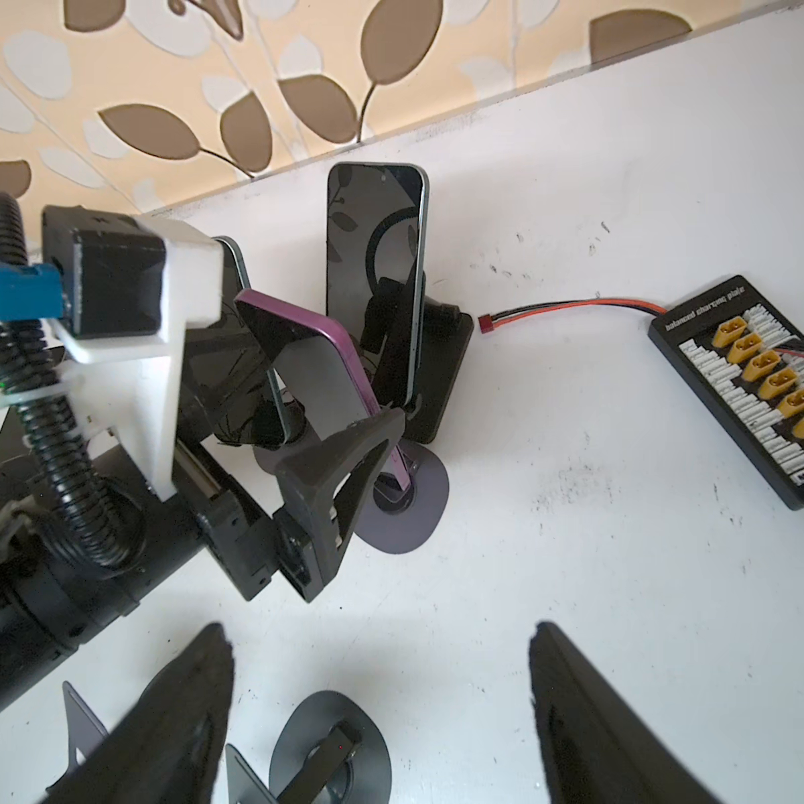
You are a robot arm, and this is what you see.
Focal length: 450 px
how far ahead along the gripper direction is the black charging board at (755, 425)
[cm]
18.1 centimeters
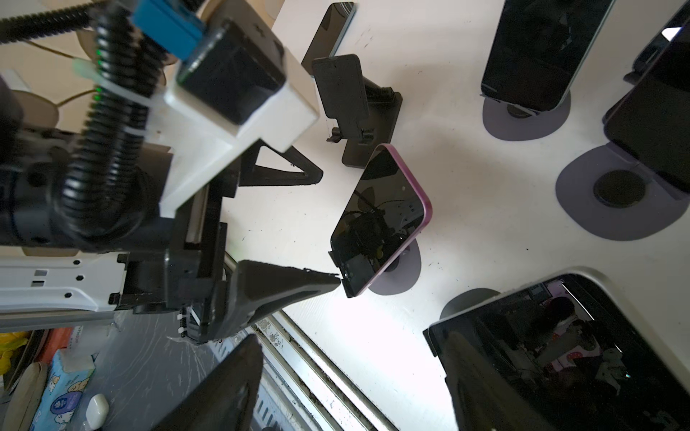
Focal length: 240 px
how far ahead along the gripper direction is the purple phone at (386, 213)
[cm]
11.2 centimeters
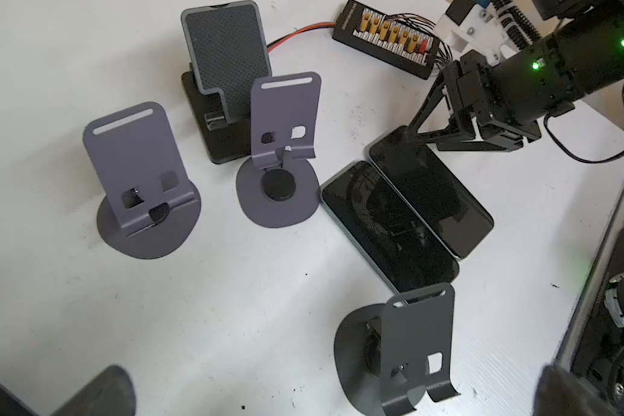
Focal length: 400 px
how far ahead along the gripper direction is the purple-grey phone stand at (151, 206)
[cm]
20.6 centimeters
